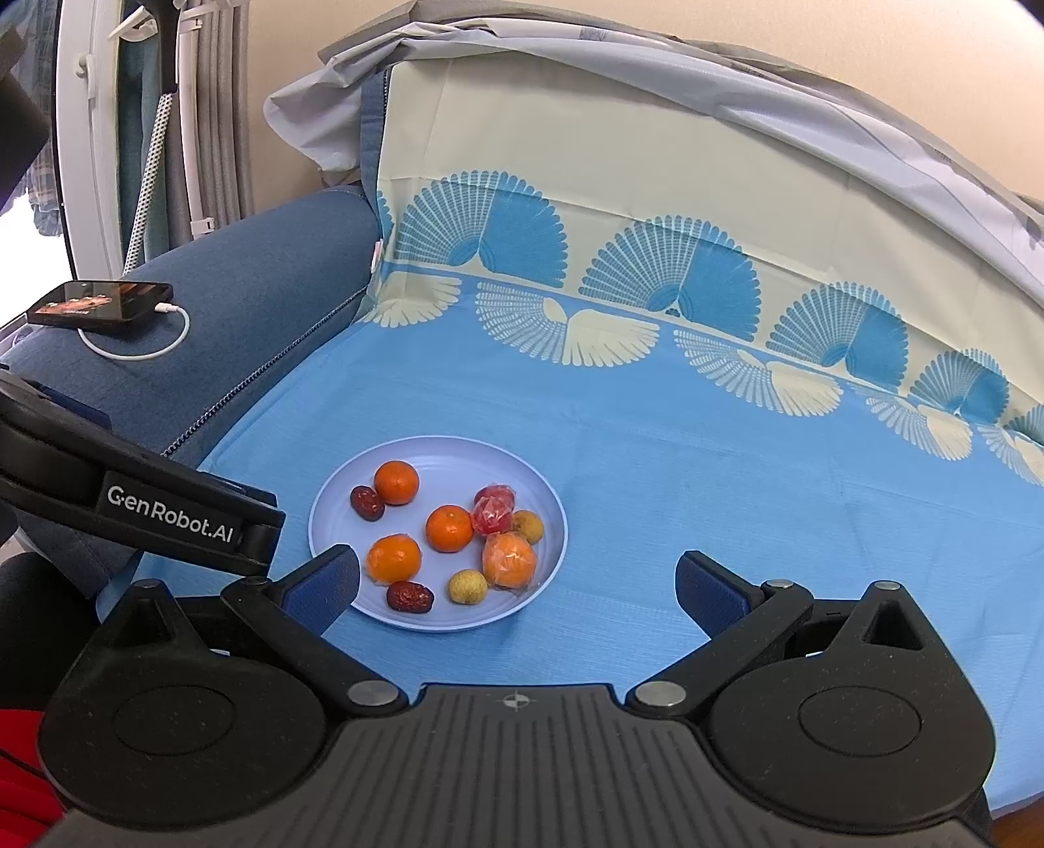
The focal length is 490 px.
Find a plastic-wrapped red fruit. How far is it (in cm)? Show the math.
Pixel: (491, 516)
Opposite edges: (471, 515), (511, 515)
Size in pixels = 511 − 471 = 40 px
Actual size ≈ 3.1 cm
Depth = focal length × actual size / size in pixels = 490 × 3.1 / 40 = 38.0 cm
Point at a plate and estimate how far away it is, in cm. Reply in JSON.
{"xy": [455, 466], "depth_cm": 43.9}
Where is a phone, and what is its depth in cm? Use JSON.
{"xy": [114, 301], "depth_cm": 31.1}
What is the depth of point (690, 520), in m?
0.424
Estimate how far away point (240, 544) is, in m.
0.107
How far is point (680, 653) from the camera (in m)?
0.315
